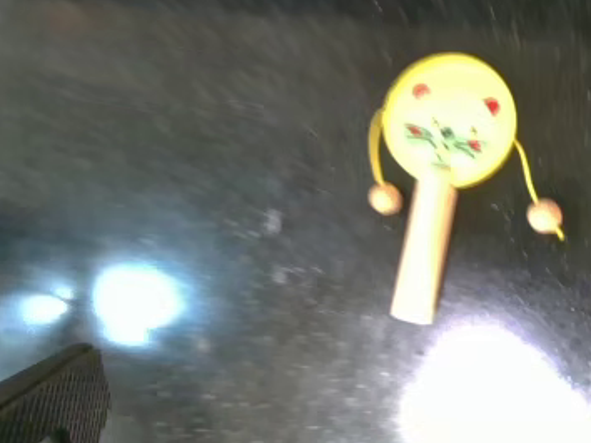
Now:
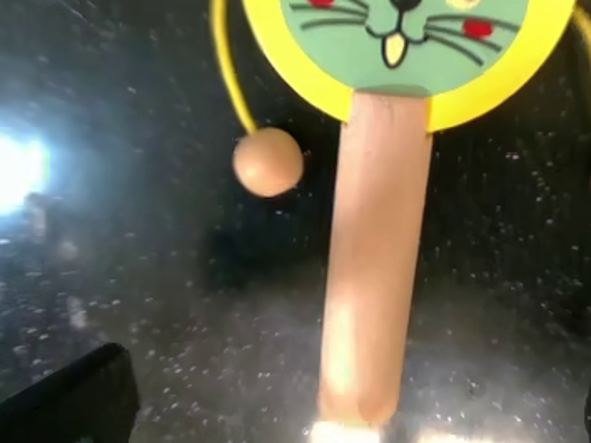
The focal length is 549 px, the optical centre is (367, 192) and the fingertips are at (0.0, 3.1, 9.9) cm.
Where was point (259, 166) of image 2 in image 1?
[382, 197]
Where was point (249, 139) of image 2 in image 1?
[378, 187]
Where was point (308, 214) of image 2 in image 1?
[399, 229]
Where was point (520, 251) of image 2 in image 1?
[498, 253]
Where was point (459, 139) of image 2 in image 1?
[470, 198]
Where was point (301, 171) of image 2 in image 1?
[400, 205]
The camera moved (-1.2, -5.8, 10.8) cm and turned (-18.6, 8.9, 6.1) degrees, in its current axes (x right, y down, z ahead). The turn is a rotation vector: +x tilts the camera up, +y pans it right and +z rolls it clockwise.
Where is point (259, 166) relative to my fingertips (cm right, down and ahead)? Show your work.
In image 1: (382, 197)
Lens distortion: small
Corrected for the turn = (382, 197) rotated by (18.6, -8.9, -6.1) degrees = (285, 15)
Disparity in y = 15 - 166 = -151 px
Pixels from centre = 15 - 192 = -177 px
Depth = (focal length × move down - pixels from centre × move ahead) / disparity = (549 × (-5.8) - (-177) × 10.8) / (-151) = (-3184.2 - (-1911.6)) / (-151) = -1272.6 / (-151) = 8.4 cm
Right of the camera = (x - centre x) × depth / focal length = (259 - 367) × 8.4 / 549 = -1.7 cm
Down from the camera = (y - centre y) × depth / focal length = (166 - 192) × 8.4 / 549 = -0.4 cm
Offset = (right, down, depth) - fingertips = (-1.7, -0.4, 8.4) - (0.0, 3.1, 9.9) = (-1.7, -3.5, -1.5) cm
Between the fingers? no
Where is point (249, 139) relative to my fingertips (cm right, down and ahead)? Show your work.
In image 1: (378, 187)
Lens distortion: small
Corrected for the turn = (378, 187) rotated by (18.6, -8.9, -6.1) degrees = (279, 4)
Disparity in y = 4 - 139 = -135 px
Pixels from centre = 4 - 192 = -188 px
Depth = (focal length × move down - pixels from centre × move ahead) / disparity = (549 × (-5.8) - (-188) × 10.8) / (-135) = (-3184.2 - (-2030.4)) / (-135) = -1153.8 / (-135) = 8.5 cm
Right of the camera = (x - centre x) × depth / focal length = (249 - 367) × 8.5 / 549 = -1.8 cm
Down from the camera = (y - centre y) × depth / focal length = (139 - 192) × 8.5 / 549 = -0.8 cm
Offset = (right, down, depth) - fingertips = (-1.8, -0.8, 8.5) - (0.0, 3.1, 9.9) = (-1.8, -3.9, -1.4) cm
Between the fingers? no
